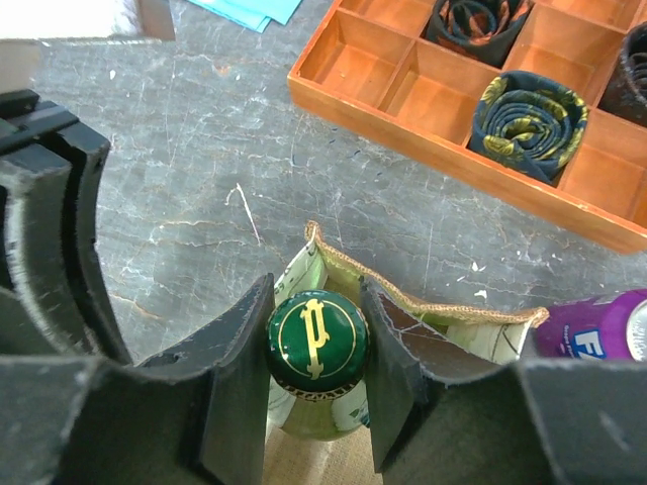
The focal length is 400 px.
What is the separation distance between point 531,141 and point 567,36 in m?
0.124

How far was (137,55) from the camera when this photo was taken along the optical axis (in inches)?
17.26

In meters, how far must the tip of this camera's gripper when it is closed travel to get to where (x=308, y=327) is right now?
0.054

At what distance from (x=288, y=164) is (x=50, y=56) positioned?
31.3cm

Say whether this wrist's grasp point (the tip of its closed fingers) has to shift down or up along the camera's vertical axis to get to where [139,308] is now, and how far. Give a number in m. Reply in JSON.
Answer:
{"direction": "down", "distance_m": 0.045}

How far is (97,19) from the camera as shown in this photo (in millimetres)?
87

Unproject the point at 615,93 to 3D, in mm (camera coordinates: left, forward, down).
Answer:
(-243, 325, -125)

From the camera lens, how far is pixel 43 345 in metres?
0.119

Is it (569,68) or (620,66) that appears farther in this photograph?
(569,68)

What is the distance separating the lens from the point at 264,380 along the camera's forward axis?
10.9cm

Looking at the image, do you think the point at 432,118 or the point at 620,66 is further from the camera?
the point at 432,118

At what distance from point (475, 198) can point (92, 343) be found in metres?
0.336

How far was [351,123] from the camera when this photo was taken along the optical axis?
386 millimetres

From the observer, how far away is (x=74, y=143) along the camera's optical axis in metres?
0.123

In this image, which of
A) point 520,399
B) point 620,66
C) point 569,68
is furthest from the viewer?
point 569,68

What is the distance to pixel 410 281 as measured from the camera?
362 millimetres

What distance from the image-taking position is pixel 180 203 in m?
0.395

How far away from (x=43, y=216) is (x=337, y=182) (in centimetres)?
30.2

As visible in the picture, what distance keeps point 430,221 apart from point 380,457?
298 millimetres

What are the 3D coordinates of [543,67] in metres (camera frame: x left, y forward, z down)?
(-0.224, 0.397, -0.180)

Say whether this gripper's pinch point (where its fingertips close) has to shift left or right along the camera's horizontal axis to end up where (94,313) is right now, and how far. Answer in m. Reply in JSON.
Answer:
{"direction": "left", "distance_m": 0.081}

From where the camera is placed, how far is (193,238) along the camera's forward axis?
386 millimetres

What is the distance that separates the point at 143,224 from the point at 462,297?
1.034 feet

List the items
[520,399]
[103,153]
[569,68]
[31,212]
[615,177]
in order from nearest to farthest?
[520,399] → [31,212] → [103,153] → [615,177] → [569,68]

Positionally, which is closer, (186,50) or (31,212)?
(31,212)

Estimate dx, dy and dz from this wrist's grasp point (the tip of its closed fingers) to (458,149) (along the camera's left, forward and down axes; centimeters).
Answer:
(-11.7, 18.6, -9.8)

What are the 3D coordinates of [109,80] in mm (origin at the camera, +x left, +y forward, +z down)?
(237, 434, -182)
